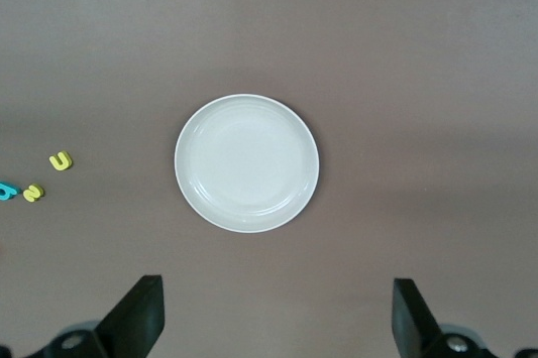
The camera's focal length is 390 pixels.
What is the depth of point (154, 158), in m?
0.563
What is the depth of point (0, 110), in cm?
54.7
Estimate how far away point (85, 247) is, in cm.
59.6
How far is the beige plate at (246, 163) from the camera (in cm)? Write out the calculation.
Physical span ≈ 20.1 cm
Edges: (174, 163), (319, 163)
Span in pixels = 319 − 174 = 145 px
Distance from the camera = focal length × physical span ÷ span in pixels = 390 × 20.1 ÷ 145 = 54.1 cm
